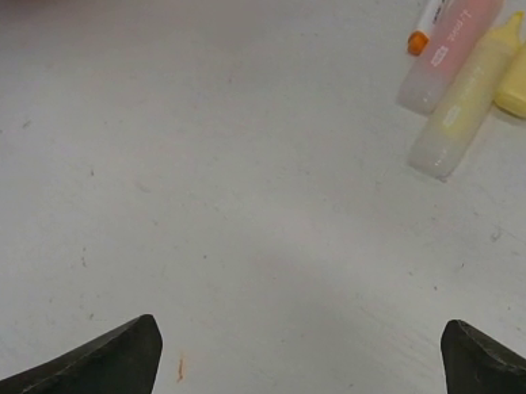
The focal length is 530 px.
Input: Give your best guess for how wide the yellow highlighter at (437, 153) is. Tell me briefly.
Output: Around 2.2 centimetres, I'd say.
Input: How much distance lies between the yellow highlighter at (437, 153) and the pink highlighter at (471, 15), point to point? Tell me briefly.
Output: 8.3 centimetres or so.
